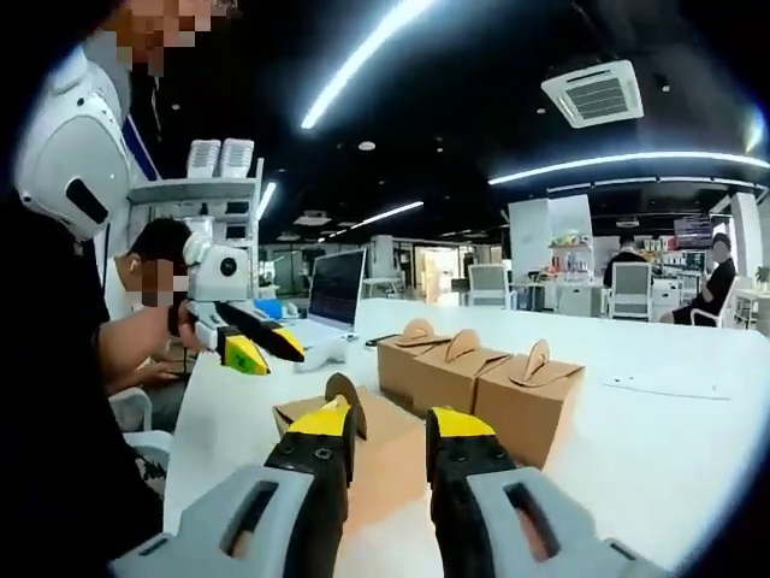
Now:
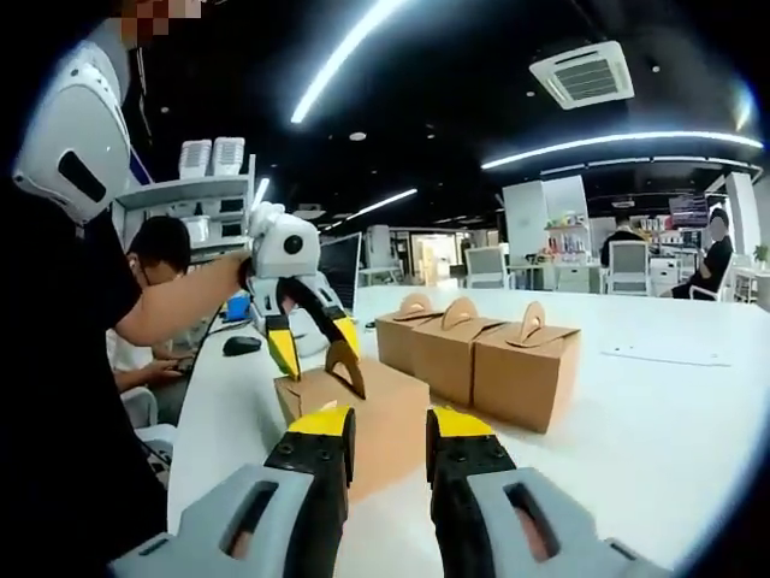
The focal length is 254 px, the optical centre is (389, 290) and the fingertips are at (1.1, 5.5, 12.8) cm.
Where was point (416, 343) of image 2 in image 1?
[418, 374]
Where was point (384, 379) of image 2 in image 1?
[384, 418]
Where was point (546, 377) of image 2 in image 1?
[548, 419]
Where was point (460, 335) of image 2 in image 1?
[463, 368]
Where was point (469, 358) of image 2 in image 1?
[471, 394]
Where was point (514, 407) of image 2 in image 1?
[513, 446]
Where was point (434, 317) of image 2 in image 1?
[437, 344]
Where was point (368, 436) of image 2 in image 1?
[367, 475]
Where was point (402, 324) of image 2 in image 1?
[404, 351]
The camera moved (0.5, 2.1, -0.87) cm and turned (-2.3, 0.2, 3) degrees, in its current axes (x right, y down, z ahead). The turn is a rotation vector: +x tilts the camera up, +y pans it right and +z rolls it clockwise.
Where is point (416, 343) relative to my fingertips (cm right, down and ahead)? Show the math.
In image 1: (418, 374)
Lens distortion: too large to triangulate
Depth by eye ≈ 31.9 cm
Right of the camera ≈ 3.5 cm
Down from the camera ≈ 6.8 cm
Offset = (right, down, depth) − fingertips = (3.5, 6.8, 31.9) − (1.1, 5.5, 12.8) = (2.4, 1.3, 19.1) cm
Between the fingers? no
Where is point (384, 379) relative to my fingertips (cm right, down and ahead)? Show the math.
In image 1: (384, 418)
Lens distortion: too large to triangulate
Depth by eye ≈ 18.6 cm
Right of the camera ≈ -0.4 cm
Down from the camera ≈ 6.8 cm
Offset = (right, down, depth) − fingertips = (-0.4, 6.8, 18.6) − (1.1, 5.5, 12.8) = (-1.5, 1.3, 5.8) cm
Between the fingers? no
